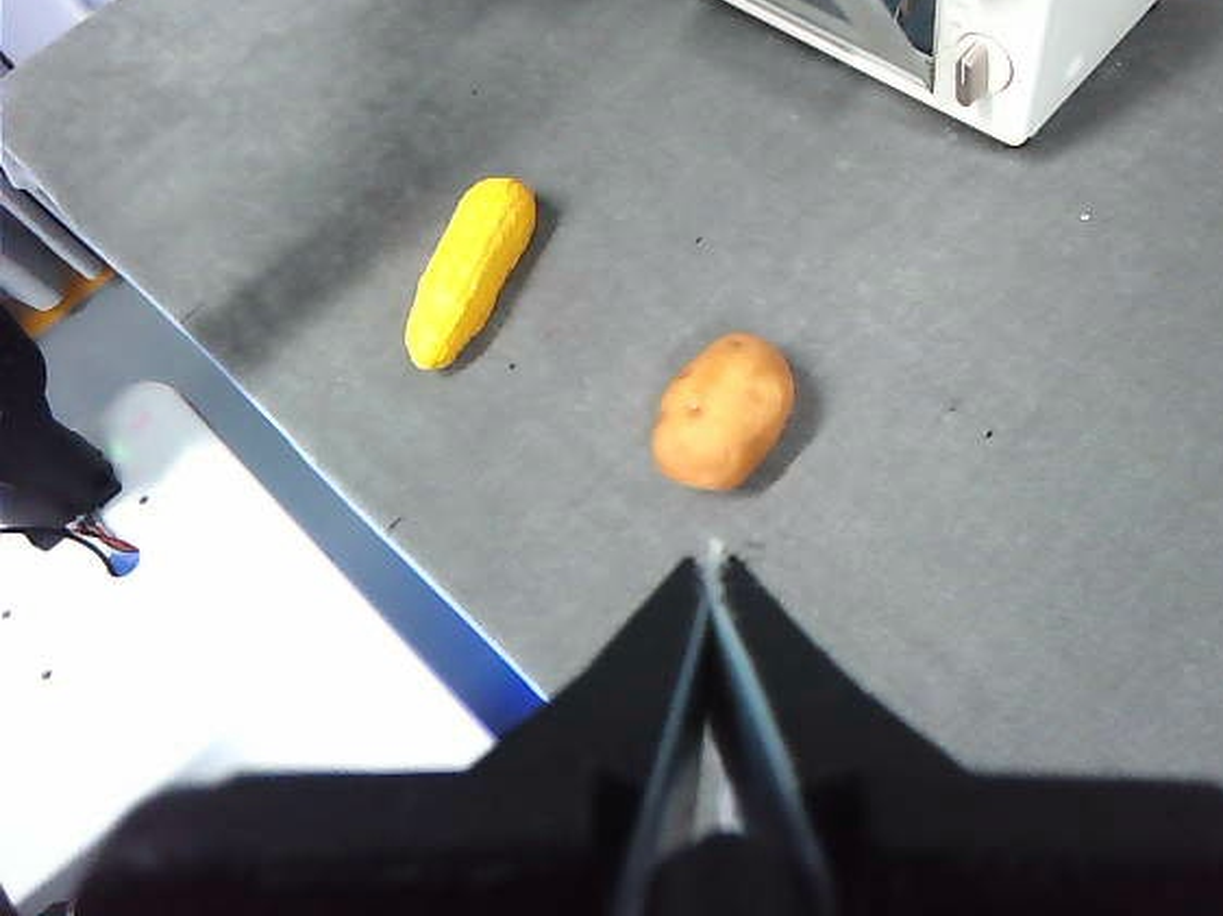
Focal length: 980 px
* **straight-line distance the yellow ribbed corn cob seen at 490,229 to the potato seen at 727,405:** 19.6 centimeters
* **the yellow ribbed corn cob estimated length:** 13.1 centimeters
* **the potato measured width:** 6.2 centimeters
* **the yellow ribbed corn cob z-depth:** 58.2 centimeters
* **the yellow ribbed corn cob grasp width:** 4.3 centimeters
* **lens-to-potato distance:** 49.0 centimeters
